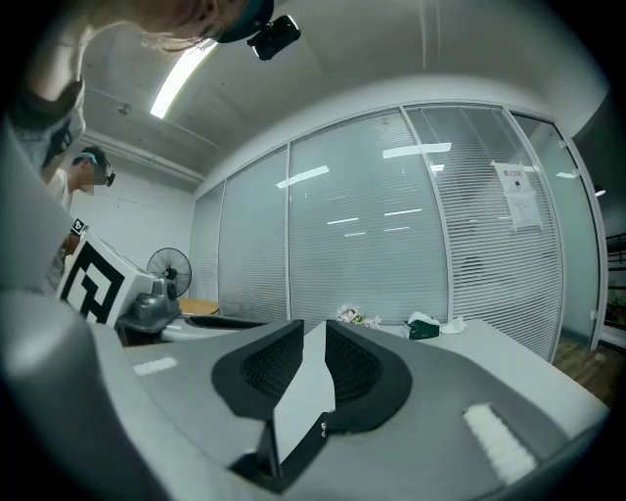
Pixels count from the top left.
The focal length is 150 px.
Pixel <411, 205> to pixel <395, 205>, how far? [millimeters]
~93 millimeters
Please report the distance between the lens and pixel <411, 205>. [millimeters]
~765 millimeters
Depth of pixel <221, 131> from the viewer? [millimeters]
~1791 millimeters
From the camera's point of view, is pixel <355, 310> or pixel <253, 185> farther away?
pixel <253, 185>
